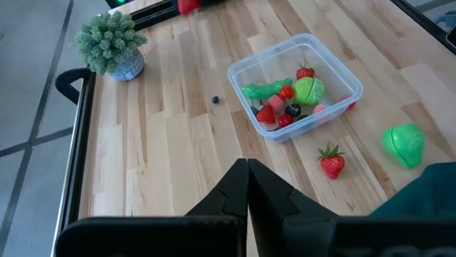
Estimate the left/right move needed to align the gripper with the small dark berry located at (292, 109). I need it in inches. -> 3.8 inches right
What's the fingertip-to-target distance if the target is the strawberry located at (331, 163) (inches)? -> around 10.3 inches
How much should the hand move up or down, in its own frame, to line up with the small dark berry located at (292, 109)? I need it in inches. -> 1.8 inches down
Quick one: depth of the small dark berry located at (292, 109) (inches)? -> around 15.6 inches
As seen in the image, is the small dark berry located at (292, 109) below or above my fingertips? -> above
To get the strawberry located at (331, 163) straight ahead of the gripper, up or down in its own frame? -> down
